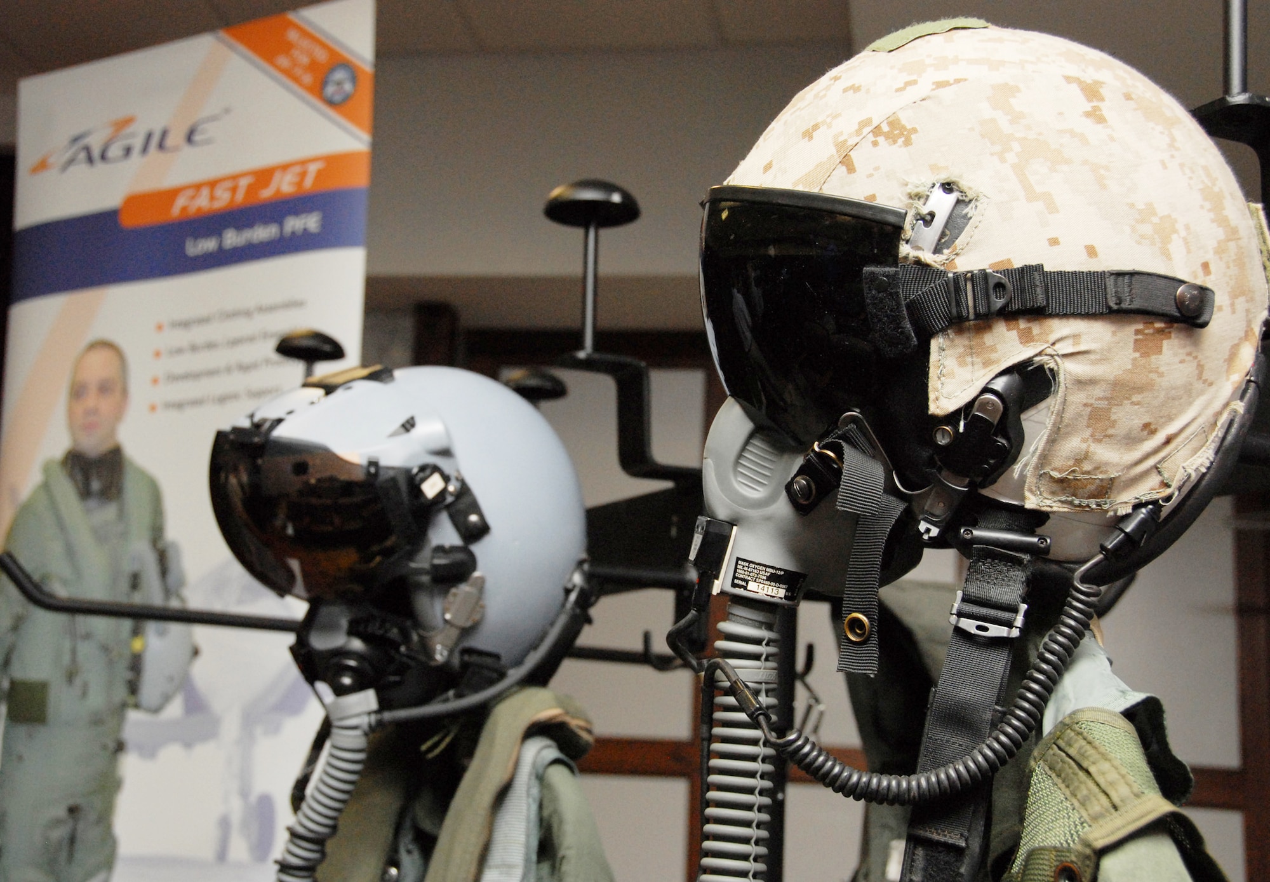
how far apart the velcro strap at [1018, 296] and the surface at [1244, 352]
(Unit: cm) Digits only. 11.9
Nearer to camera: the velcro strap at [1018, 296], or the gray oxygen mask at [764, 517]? velcro strap
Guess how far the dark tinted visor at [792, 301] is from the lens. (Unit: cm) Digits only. 84.5
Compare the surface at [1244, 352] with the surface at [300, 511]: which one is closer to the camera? surface at [1244, 352]
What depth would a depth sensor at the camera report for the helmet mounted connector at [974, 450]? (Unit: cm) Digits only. 80.3
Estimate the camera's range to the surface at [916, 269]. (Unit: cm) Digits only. 81.2
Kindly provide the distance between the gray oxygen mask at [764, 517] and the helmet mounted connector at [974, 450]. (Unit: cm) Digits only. 14.6
